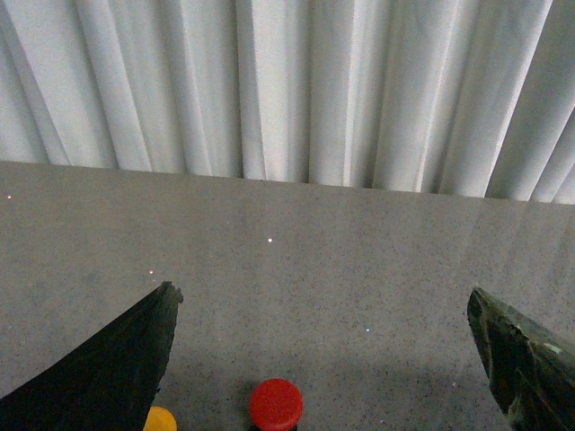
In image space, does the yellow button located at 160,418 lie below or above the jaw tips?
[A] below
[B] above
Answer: [A]
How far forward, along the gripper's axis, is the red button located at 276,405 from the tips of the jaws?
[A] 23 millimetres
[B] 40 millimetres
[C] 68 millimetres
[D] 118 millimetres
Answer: [C]
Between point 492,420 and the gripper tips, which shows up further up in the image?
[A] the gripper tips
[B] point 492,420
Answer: [A]
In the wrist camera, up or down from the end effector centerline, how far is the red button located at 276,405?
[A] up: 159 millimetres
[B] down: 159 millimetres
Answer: [B]
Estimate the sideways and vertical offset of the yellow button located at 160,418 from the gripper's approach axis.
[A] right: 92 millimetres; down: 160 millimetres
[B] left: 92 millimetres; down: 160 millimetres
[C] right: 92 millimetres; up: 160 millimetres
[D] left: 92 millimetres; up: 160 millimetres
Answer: [B]
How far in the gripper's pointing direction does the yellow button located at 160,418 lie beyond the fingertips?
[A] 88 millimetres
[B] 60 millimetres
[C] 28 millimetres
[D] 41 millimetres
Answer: [B]
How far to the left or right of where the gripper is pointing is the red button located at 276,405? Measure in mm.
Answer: left: 16 millimetres
